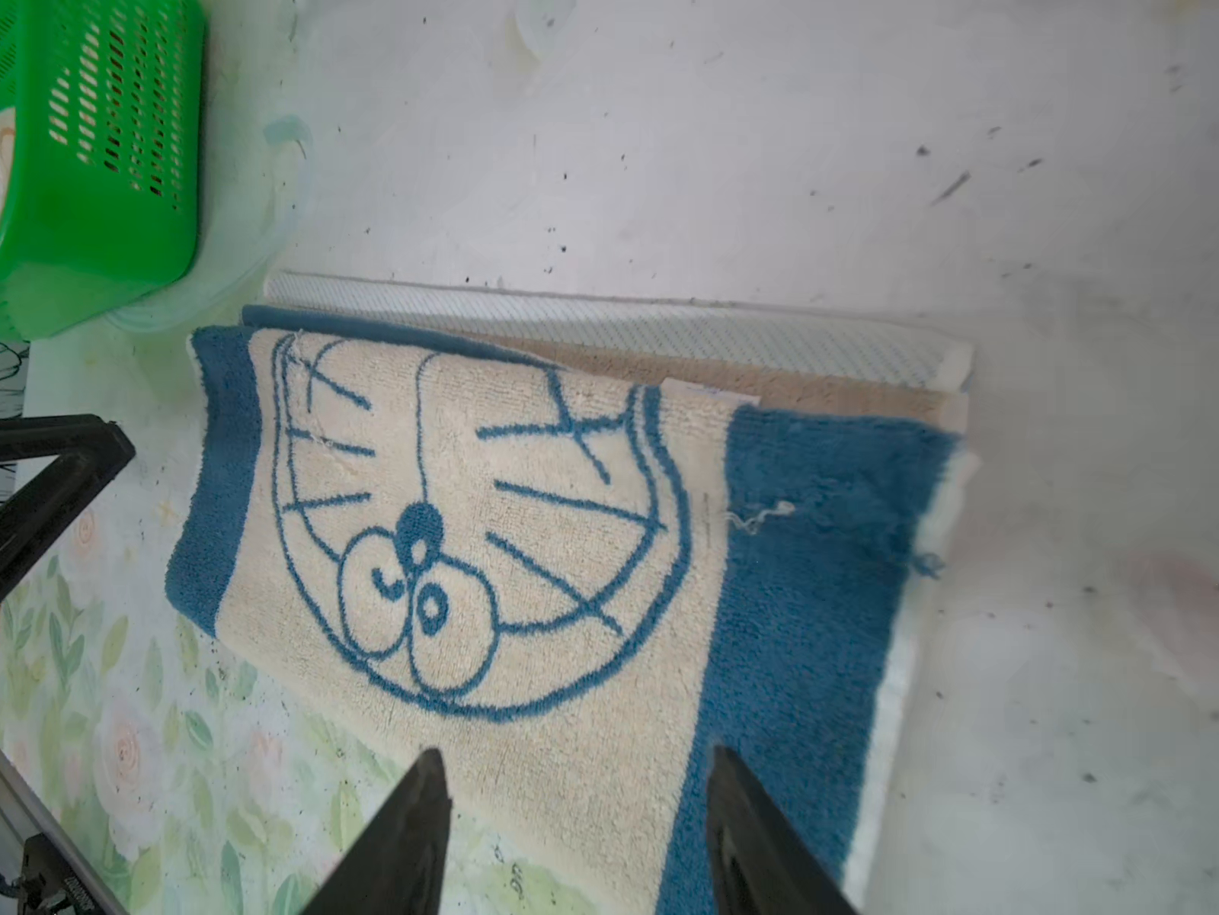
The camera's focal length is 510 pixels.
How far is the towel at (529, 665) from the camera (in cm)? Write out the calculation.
True size ~ 16.4 cm
Edges: (499, 827), (584, 373)
Apparent size = sqrt((584 - 499)**2 + (827 - 373)**2) = 462 px
Distance from the camera = focal length * true size / apparent size = 510 * 16.4 / 462 = 18.1 cm
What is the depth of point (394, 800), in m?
0.08
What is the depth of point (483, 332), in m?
0.23
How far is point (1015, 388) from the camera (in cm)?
14.0
